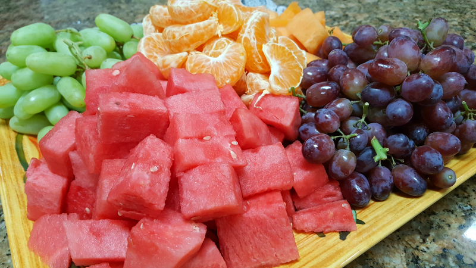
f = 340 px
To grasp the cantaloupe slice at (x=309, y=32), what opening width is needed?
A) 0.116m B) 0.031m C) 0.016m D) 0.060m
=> B
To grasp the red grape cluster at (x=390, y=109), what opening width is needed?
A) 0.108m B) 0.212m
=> A
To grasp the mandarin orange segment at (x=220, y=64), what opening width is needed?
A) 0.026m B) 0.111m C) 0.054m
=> A
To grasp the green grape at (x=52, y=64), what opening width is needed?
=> 0.015m
